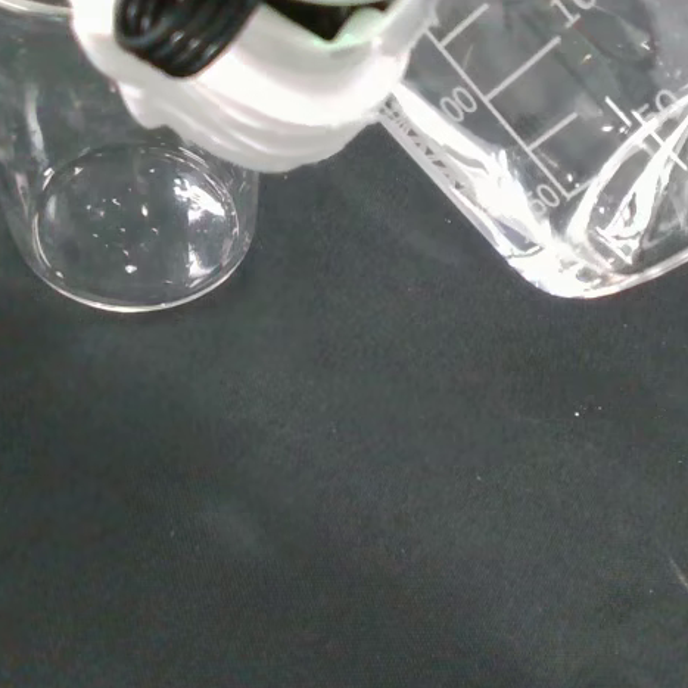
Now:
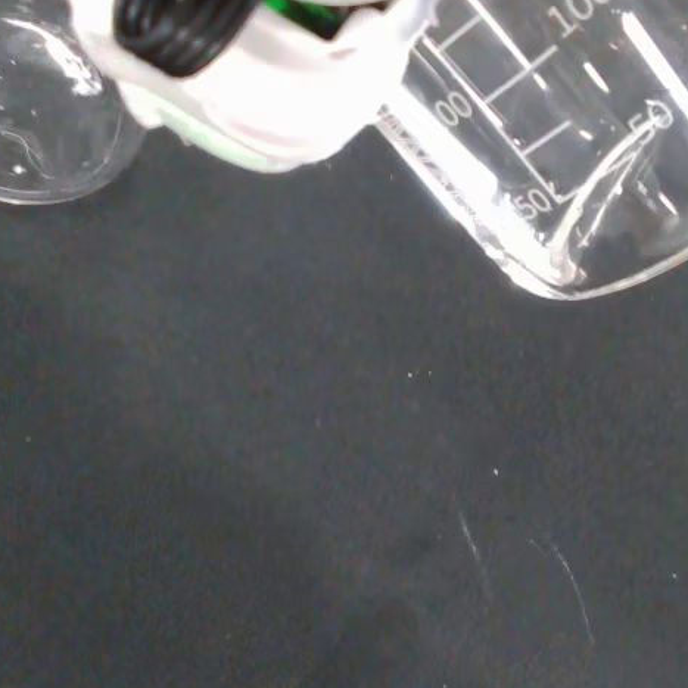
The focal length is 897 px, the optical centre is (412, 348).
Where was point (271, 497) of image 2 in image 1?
[438, 563]
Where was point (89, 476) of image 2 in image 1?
[238, 562]
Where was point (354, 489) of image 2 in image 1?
[533, 546]
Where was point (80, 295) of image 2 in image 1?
[212, 384]
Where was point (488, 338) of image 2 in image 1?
[663, 361]
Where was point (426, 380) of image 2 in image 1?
[597, 416]
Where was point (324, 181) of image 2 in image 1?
[446, 237]
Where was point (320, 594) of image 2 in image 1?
[513, 669]
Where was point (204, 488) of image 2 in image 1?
[361, 562]
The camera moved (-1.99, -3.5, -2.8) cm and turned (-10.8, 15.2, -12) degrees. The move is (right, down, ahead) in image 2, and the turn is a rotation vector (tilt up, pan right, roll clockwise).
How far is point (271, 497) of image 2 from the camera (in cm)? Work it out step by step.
Match in image 1: (438, 563)
Lens distortion: small
With the camera's turn undone = (438, 563) rotated by (10.8, -15.2, 12) degrees = (171, 370)
Parallax in y = 370 - 497 = -127 px
Pixels from centre = 370 - 348 = 22 px
Depth = (focal length * move down - pixels from centre * move ahead) / parallax = (897 * (-3.5) - 22 * (-2.8)) / (-127) = (-3139.5 - (-61.6)) / (-127) = -3077.9 / (-127) = 24.2 cm
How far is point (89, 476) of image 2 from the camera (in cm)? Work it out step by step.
Match in image 1: (238, 562)
Lens distortion: small
With the camera's turn undone = (238, 562) rotated by (10.8, -15.2, 12) degrees = (-47, 332)
Parallax in y = 332 - 476 = -144 px
Pixels from centre = 332 - 348 = -16 px
Depth = (focal length * move down - pixels from centre * move ahead) / parallax = (897 * (-3.5) - (-16) * (-2.8)) / (-144) = (-3139.5 - 44.8) / (-144) = -3184.3 / (-144) = 22.1 cm
